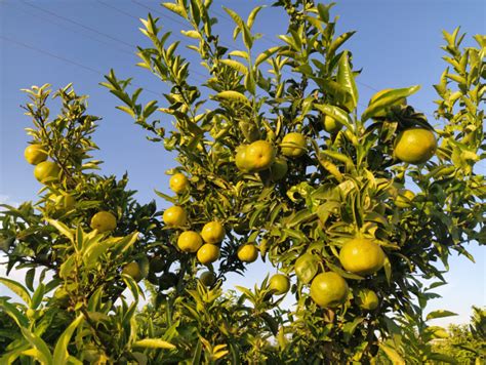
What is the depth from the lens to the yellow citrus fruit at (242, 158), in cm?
71.3
